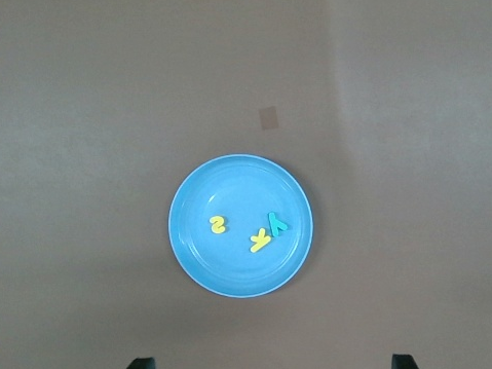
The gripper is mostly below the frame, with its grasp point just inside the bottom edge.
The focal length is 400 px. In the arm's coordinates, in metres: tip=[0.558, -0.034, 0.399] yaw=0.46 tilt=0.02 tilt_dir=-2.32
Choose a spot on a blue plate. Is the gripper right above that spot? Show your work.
Blue plate: pixel (241, 188)
Where the gripper would land: (299, 230)
Offset right in the image ≈ -0.079 m
Offset up in the image ≈ 0.061 m
Image right, in the arm's axes = (cos(yaw), sin(yaw)) = (cos(0.46), sin(0.46)) = (0.896, 0.444)
Image up, in the arm's axes = (-sin(yaw), cos(yaw)) = (-0.444, 0.896)
Move = offset right × image right + offset up × image up = -0.079 × (0.896, 0.444) + 0.061 × (-0.444, 0.896) = (-0.098, 0.020) m
Target = tip + move = (0.558, -0.034) + (-0.098, 0.020) = (0.460, -0.014) m
Length of the move = √((-0.098)² + 0.020²) = 0.100 m
Lined up (within 0.02 m)? 0.100 ≥ 0.02, so no
